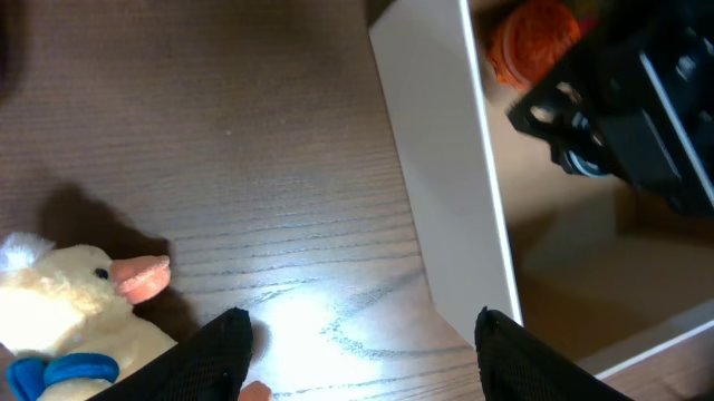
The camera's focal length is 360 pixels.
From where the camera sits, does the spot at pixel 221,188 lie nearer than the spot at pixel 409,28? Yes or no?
No.
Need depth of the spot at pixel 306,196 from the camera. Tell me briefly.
21.9 cm or so.
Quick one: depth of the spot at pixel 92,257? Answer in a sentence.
I'd say 16.7 cm.
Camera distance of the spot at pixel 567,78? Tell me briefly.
Approximately 14.0 cm.
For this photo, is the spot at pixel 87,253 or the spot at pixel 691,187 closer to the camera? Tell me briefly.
The spot at pixel 691,187.
